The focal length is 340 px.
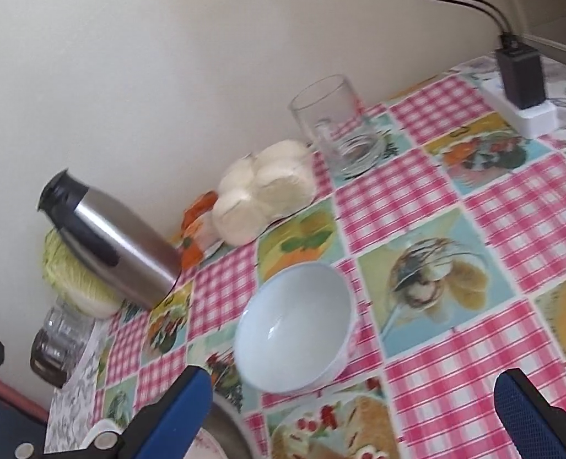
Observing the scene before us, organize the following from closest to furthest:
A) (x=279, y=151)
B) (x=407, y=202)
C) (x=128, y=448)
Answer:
(x=128, y=448), (x=407, y=202), (x=279, y=151)

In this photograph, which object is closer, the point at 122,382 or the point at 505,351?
the point at 505,351

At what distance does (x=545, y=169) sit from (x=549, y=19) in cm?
44.8

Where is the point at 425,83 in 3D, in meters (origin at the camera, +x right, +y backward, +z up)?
(0.218, -0.481, 0.247)

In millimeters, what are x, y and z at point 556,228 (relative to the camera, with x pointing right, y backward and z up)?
(224, -215, 8)

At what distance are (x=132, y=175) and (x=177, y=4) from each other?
0.338 metres

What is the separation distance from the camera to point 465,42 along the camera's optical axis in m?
0.487

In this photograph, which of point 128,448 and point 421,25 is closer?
point 128,448

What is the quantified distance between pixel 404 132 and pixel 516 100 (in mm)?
170

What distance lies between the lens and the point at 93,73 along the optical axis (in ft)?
1.654

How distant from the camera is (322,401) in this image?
0.254m

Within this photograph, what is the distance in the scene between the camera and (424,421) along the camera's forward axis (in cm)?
19.2

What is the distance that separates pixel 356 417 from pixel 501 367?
0.383 feet

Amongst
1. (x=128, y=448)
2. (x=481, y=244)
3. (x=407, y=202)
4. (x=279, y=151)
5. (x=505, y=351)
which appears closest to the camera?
(x=128, y=448)

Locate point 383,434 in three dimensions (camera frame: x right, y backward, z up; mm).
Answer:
(68, -204, -148)

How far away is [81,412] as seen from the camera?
0.519m

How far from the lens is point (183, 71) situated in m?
0.528

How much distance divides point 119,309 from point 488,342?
674 mm

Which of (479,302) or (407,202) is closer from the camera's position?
(479,302)

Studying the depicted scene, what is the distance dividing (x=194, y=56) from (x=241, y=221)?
1.021 ft

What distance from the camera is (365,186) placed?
39.9cm

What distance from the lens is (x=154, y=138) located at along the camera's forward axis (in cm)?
59.7

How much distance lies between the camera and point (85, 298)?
1.881ft
